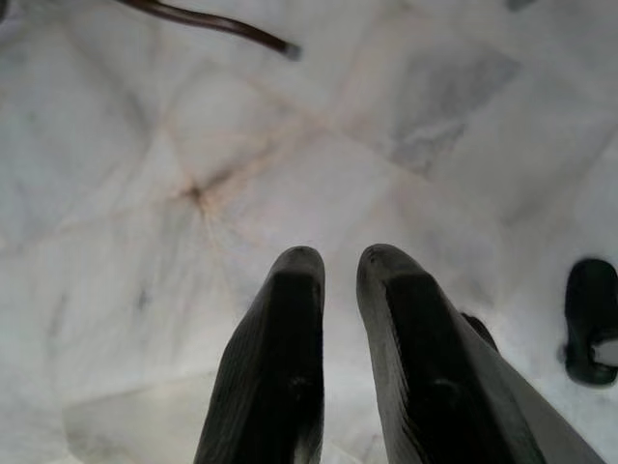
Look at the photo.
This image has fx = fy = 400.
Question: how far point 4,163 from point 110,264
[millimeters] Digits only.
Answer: 373

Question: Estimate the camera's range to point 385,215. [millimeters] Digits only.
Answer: 674

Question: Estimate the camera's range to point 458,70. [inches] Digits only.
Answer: 26.6

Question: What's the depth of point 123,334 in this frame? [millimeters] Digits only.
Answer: 738

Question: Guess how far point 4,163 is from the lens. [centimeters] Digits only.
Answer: 85.9

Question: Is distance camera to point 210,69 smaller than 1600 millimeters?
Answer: yes

